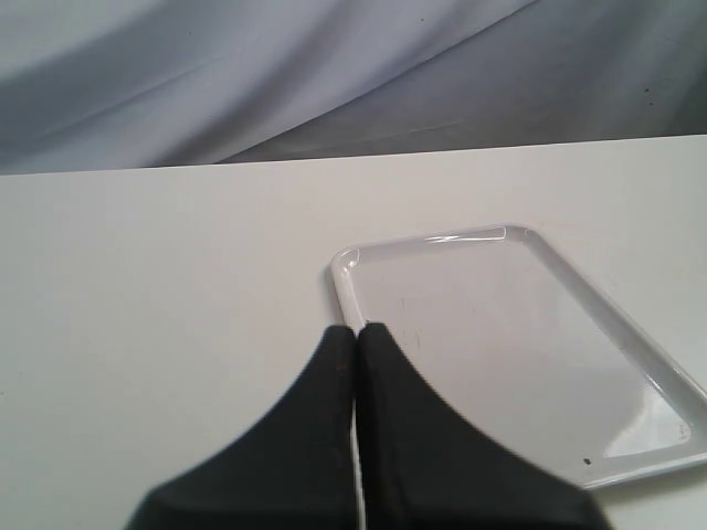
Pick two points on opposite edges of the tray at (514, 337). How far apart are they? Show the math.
Real size ≈ 26.3 cm
Opposite edges: (395, 241), (679, 468)
Apparent size = √((679 − 395)² + (468 − 241)²) = 364 px
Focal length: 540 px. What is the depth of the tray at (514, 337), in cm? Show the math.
Depth = focal length × real size ÷ apparent size = 540 × 26.3 ÷ 364 = 39.0 cm
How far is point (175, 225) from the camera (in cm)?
53.7
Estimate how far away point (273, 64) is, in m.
0.731
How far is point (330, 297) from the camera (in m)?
0.430
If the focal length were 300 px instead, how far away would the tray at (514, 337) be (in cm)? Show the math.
Depth = focal length × real size ÷ apparent size = 300 × 26.3 ÷ 364 = 21.7 cm
